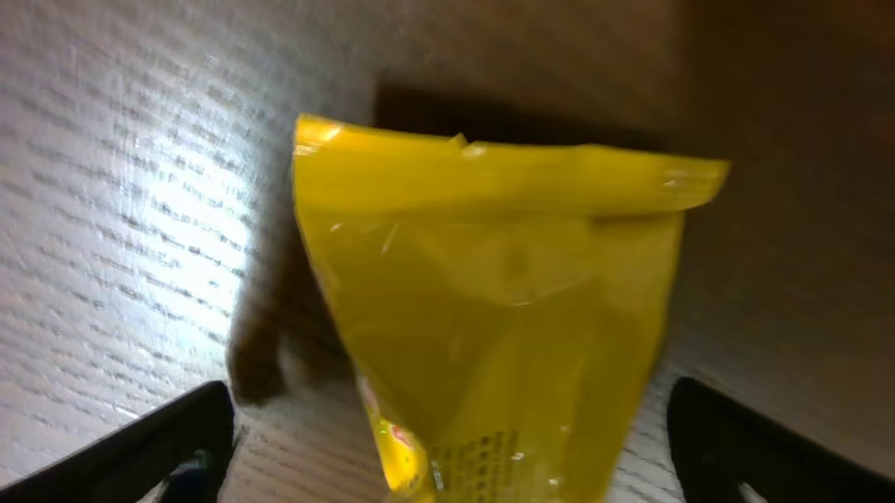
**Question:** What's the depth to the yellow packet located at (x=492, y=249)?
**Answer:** Roughly 0.069 m

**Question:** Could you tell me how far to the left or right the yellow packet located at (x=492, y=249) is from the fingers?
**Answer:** Right by 0.008 m

